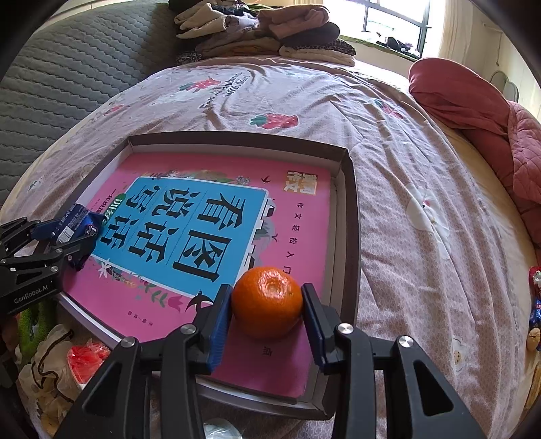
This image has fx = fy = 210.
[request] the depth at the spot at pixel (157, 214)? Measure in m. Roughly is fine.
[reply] Roughly 0.17 m from the viewpoint.
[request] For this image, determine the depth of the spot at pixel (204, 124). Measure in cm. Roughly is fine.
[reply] It's about 28 cm away.
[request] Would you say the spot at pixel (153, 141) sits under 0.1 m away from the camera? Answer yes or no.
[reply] No
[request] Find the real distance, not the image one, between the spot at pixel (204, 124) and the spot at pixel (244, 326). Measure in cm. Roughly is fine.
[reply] Roughly 30 cm.
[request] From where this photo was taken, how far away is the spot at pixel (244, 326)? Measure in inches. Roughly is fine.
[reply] About 4 in from the camera.
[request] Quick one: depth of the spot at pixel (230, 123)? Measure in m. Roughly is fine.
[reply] The spot at pixel (230, 123) sits about 0.28 m away.
